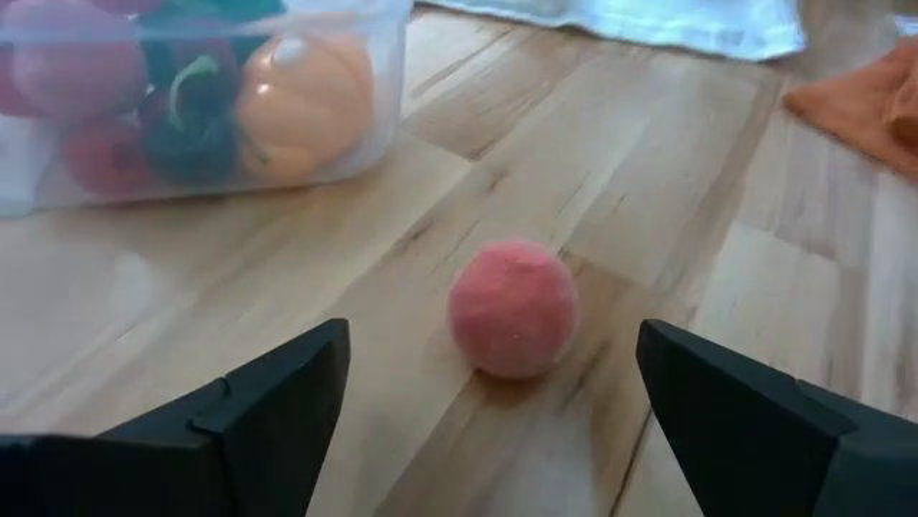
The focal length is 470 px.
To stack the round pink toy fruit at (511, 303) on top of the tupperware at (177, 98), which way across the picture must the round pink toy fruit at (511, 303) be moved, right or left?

left

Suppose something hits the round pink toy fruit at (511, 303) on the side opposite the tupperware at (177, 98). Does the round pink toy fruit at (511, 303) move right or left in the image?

left

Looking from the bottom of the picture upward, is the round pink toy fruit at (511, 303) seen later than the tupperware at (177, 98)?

no

